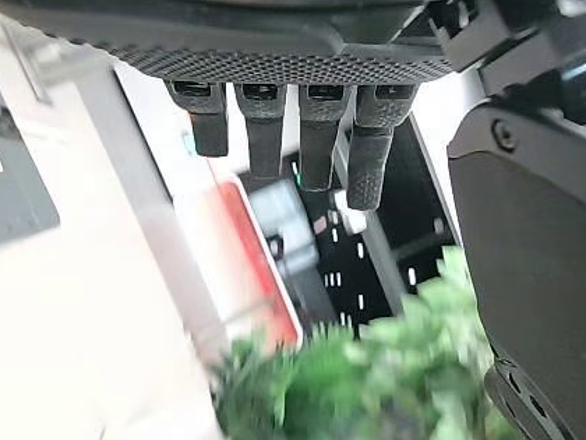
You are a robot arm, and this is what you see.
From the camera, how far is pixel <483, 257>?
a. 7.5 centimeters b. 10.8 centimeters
a.

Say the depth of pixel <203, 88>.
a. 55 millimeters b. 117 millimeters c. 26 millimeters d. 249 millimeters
b.

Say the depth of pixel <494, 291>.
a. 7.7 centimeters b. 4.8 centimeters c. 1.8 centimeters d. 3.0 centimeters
a.

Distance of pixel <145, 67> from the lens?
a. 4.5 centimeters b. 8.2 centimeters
b.

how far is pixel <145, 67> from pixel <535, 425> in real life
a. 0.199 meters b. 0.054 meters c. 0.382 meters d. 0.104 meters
d.

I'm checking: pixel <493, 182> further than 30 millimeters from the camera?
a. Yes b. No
a.

